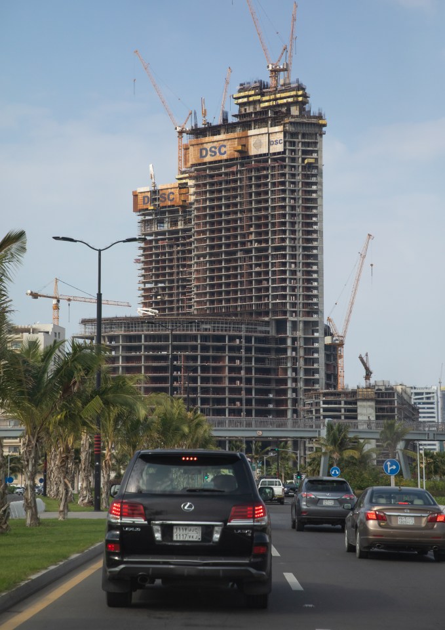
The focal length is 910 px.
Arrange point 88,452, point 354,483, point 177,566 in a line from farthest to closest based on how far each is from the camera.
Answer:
point 354,483, point 88,452, point 177,566

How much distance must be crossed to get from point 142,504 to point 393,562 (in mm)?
8662

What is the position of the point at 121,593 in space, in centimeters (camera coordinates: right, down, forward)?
(-110, 304, 995)

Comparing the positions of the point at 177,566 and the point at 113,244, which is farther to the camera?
the point at 113,244

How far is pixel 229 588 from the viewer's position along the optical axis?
12109 millimetres

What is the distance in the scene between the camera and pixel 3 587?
33.9ft

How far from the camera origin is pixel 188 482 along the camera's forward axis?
9750mm

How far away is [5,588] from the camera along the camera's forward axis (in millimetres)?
10289

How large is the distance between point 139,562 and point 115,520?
514 millimetres

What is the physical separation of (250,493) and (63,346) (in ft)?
58.8

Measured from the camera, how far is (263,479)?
6262cm

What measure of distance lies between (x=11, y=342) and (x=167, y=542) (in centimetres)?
1417

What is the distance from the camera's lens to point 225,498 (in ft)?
31.6

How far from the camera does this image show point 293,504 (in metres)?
28.4

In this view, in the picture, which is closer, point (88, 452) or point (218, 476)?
point (218, 476)

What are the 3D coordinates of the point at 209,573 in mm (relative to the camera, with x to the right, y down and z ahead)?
(-135, 2669, 9398)

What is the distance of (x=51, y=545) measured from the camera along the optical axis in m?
17.2

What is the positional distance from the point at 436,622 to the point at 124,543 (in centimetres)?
341

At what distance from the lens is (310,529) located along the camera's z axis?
1128 inches

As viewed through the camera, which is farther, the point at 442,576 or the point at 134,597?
the point at 442,576

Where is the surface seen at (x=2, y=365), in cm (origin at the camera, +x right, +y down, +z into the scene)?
(-558, 127, 2309)

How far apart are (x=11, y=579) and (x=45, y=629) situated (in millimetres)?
2653

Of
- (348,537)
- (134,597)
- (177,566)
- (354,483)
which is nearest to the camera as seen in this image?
(177,566)
